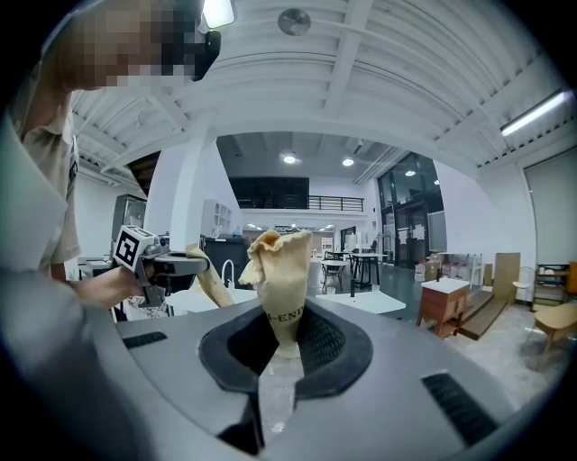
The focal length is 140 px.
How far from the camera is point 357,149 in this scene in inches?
187.35

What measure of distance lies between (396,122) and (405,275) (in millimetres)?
4256

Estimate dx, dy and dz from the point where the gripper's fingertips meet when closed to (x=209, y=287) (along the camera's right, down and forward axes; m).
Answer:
(-0.161, 0.068, 0.133)

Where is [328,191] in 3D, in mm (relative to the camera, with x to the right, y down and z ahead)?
(2209, -2240, 7744)

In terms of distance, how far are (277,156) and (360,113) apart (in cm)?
702.4

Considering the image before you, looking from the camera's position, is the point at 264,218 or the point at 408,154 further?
the point at 264,218

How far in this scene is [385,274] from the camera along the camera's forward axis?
3895 mm

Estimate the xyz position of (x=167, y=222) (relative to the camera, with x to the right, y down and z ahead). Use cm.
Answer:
(-197.2, -9.5, 170.1)

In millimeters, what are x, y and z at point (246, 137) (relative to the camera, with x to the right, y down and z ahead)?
(-2309, -4714, 5987)

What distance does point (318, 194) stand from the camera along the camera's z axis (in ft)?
25.38

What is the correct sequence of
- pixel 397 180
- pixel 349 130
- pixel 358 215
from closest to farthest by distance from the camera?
pixel 349 130 → pixel 397 180 → pixel 358 215

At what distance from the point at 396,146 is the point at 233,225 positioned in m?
4.68

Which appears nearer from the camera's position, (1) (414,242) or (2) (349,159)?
(1) (414,242)

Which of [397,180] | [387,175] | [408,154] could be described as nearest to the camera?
[408,154]

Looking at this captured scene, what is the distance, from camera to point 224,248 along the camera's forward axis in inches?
60.45

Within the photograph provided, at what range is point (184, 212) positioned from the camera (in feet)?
3.77

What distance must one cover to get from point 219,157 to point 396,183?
7.17m

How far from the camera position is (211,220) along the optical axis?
2.76 metres

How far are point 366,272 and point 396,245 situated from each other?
7.752ft

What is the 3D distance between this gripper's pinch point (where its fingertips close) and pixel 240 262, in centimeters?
163.0

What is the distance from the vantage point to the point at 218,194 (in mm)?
3367

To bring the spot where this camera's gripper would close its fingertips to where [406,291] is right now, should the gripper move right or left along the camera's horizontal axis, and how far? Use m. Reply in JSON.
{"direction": "right", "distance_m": 2.501}

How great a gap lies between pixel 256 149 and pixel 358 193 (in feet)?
21.77

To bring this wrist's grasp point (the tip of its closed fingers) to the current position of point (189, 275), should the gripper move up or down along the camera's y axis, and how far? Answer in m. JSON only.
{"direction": "down", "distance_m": 0.051}

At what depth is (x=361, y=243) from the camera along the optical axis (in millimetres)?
7142

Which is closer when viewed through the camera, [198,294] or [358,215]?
[198,294]

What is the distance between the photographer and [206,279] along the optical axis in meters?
0.24
